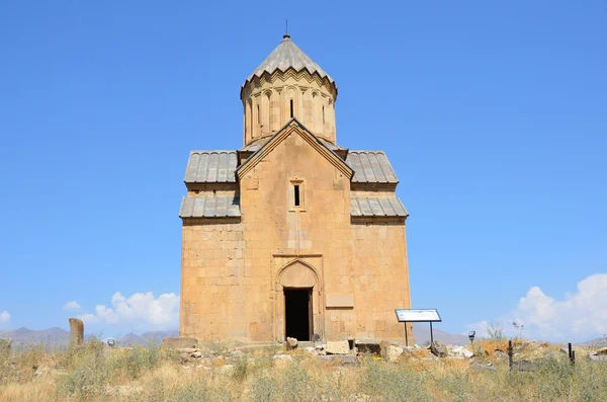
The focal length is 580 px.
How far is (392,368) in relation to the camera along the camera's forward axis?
871 centimetres

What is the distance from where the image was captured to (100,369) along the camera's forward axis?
8336 mm

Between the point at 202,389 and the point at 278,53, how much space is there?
12814 mm

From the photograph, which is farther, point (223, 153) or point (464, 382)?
point (223, 153)

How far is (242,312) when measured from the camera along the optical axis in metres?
13.2

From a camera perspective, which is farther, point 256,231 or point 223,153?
point 223,153

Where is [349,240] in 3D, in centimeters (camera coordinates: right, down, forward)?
(112, 96, 1398)

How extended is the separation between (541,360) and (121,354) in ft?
22.2

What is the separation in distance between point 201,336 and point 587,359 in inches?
308

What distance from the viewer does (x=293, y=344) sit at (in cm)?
1190

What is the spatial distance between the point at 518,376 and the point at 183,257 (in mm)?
8146

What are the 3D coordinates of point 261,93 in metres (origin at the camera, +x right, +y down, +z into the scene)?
(-1.23, -3.14, 16.83)

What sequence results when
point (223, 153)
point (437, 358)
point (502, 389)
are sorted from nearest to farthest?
1. point (502, 389)
2. point (437, 358)
3. point (223, 153)

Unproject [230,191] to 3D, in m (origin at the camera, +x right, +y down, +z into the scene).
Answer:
(-1.90, -0.24, 14.88)

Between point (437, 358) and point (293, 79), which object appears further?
point (293, 79)

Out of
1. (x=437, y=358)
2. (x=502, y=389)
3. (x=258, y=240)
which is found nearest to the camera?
(x=502, y=389)

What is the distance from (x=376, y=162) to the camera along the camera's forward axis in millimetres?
16547

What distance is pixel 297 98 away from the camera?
1655cm

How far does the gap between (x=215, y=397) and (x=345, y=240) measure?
8.02m

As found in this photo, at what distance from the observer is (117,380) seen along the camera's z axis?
8273 mm

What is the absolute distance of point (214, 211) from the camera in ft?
46.2

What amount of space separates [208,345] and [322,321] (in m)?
2.65

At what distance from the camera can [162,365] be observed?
9.46 m
